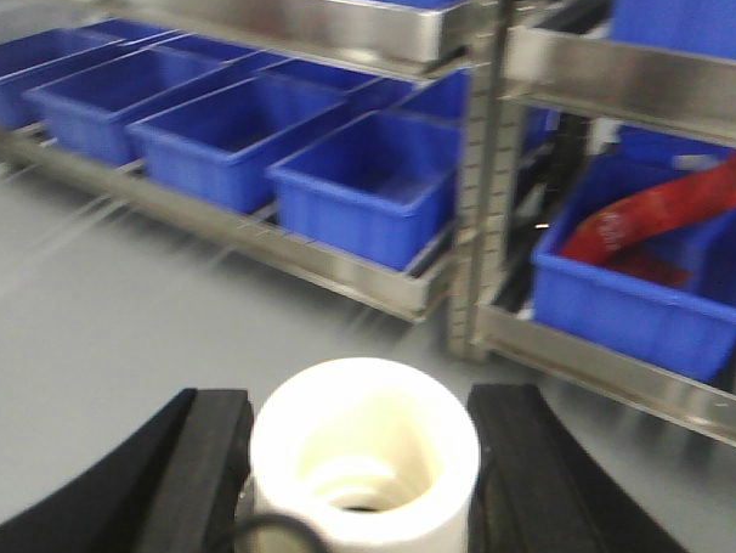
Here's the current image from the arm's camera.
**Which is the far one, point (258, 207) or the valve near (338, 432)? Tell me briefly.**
Of point (258, 207) and the valve near (338, 432), the one sitting further away is point (258, 207).

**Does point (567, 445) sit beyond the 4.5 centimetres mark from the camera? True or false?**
True

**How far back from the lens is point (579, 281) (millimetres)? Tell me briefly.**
In this image, the depth of point (579, 281) is roughly 1083 millimetres.

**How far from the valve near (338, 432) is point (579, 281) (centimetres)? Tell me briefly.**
The distance from point (579, 281) to the valve near (338, 432) is 102.8 centimetres.

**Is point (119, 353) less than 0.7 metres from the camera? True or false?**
False

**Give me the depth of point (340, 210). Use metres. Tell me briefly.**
From the lens, point (340, 210) is about 1.232 metres away.

